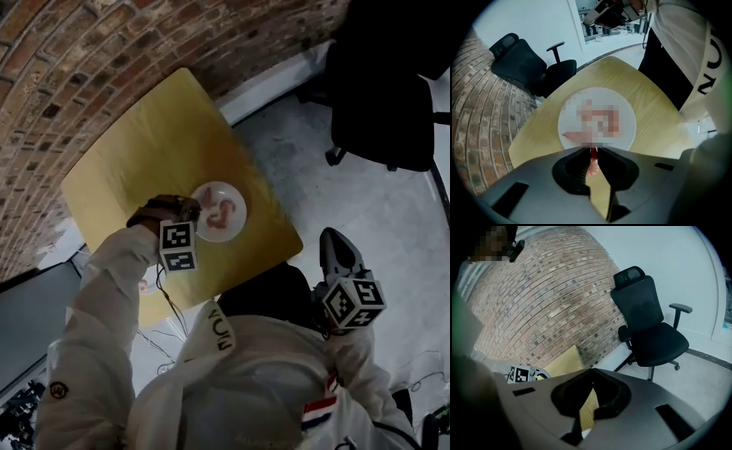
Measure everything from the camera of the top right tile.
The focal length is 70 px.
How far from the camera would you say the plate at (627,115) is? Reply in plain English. The range from the camera to the plate at (627,115) is 12.0 centimeters.
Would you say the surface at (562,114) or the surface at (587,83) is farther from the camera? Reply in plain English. For the surface at (562,114) versus the surface at (587,83), the deeper object is the surface at (587,83).
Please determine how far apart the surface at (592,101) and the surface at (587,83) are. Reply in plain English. Measured point to point, the surface at (592,101) and the surface at (587,83) are 6.2 centimeters apart.
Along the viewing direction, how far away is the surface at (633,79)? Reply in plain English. The surface at (633,79) has a depth from the camera of 15.2 centimeters.
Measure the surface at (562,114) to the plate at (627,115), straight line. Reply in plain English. The distance of the surface at (562,114) from the plate at (627,115) is about 13.4 centimeters.
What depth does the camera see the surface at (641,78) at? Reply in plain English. The surface at (641,78) sits 15.0 centimeters from the camera.
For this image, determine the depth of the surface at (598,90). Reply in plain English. The depth of the surface at (598,90) is 14.2 centimeters.
